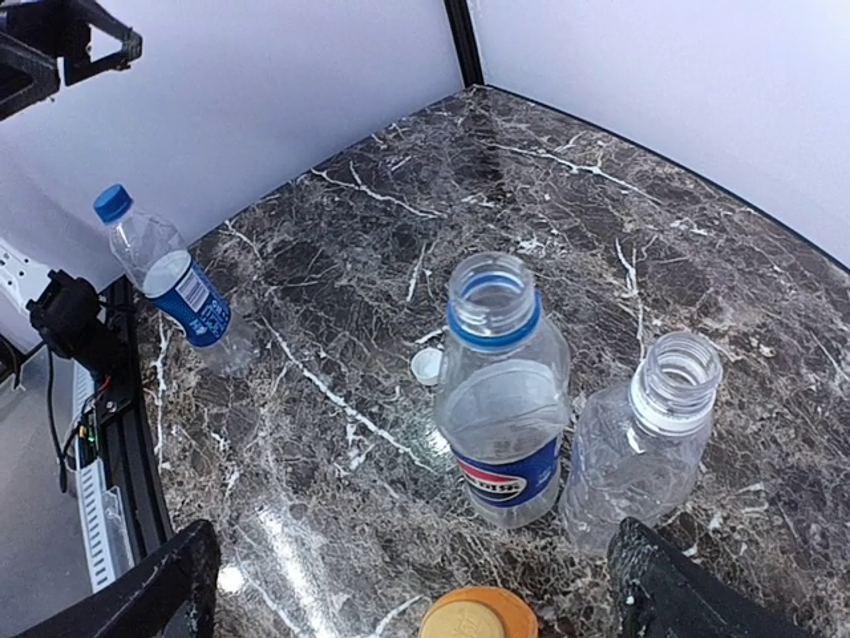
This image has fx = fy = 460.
<question>If a divider is placed between the blue cap seen at 113,202 and the white cap seen at 426,362, on which side of it in the image does the blue cap seen at 113,202 end up, left or right?</question>
<answer>left</answer>
<question>Counting the white cap seen at 426,362 and the blue cap seen at 113,202, how many lie further left in the image than the blue cap seen at 113,202: none or one?</question>
<answer>none</answer>
<question>If the only one of the labelled bottle seen at 502,404 and the white cap seen at 426,362 left unmoved is the one nearest the lens, is the white cap seen at 426,362 left unmoved?</question>
<answer>no</answer>
<question>If this photo were rotated 180 degrees, which would then sit nearer the bottom edge, the blue cap seen at 113,202 or the labelled bottle seen at 502,404?</question>
<answer>the blue cap</answer>
